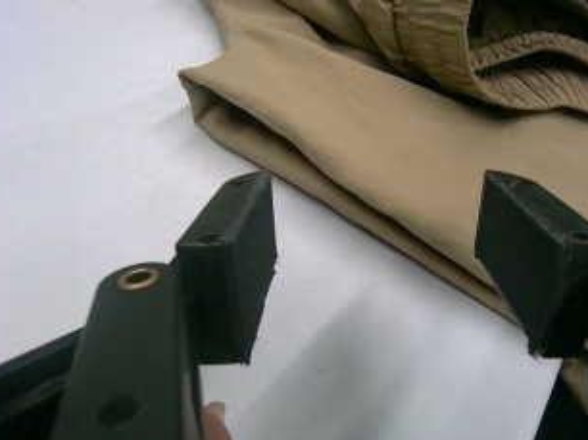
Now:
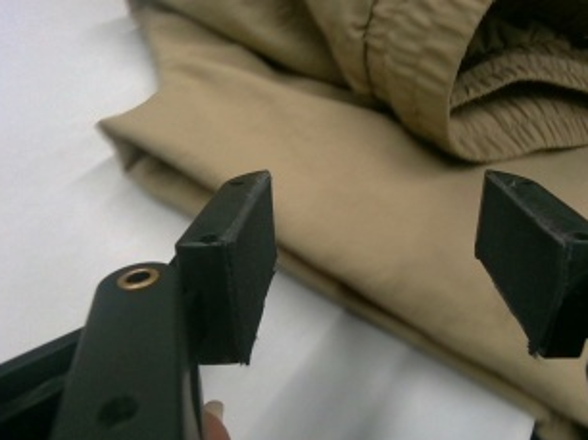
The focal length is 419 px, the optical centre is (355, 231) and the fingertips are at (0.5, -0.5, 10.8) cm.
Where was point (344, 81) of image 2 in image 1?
[380, 51]
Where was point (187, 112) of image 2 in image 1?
[255, 70]
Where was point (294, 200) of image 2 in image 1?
[351, 150]
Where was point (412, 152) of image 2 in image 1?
[459, 113]
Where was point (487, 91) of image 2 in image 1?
[516, 56]
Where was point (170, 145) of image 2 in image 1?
[244, 92]
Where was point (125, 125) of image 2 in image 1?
[204, 75]
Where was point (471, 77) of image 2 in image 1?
[502, 47]
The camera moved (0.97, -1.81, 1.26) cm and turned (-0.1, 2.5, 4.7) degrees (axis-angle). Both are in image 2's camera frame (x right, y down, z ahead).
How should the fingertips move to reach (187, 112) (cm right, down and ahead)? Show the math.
Same point in image 1: (255, 70)
Lens distortion: small
Corrected for the turn = (255, 70) rotated by (0.1, -2.5, -4.7) degrees = (222, 77)
Disparity in x = 222 - 187 = 35 px
Pixels from centre = 222 - 355 = -133 px
Depth = (focal length * move right - pixels from centre * move ahead) / disparity = (419 * 0.97 - (-133) * 1.26) / 35 = (406.43 - (-167.58)) / 35 = 574.01 / 35 = 16.4 cm
Right of the camera = (x - centre x) * depth / focal length = (187 - 355) * 16.4 / 419 = -6.6 cm
Down from the camera = (y - centre y) * depth / focal length = (112 - 231) * 16.4 / 419 = -4.7 cm
Offset = (right, down, depth) - fingertips = (-6.6, -4.7, 16.4) - (0.5, -0.5, 10.8) = (-7.1, -4.2, 5.6) cm
Would closing now pinch that exact spot? no
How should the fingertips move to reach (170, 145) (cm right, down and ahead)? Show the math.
Same point in image 1: (244, 92)
Lens distortion: small
Corrected for the turn = (244, 92) rotated by (0.1, -2.5, -4.7) degrees = (213, 100)
Disparity in y = 100 - 145 = -45 px
Pixels from centre = 100 - 231 = -131 px
Depth = (focal length * move down - pixels from centre * move ahead) / disparity = (419 * (-1.81) - (-131) * 1.26) / (-45) = (-758.39 - (-165.06)) / (-45) = -593.33 / (-45) = 13.2 cm
Right of the camera = (x - centre x) * depth / focal length = (170 - 355) * 13.2 / 419 = -5.8 cm
Down from the camera = (y - centre y) * depth / focal length = (145 - 231) * 13.2 / 419 = -2.7 cm
Offset = (right, down, depth) - fingertips = (-5.8, -2.7, 13.2) - (0.5, -0.5, 10.8) = (-6.3, -2.2, 2.4) cm
Would closing now pinch that exact spot? no
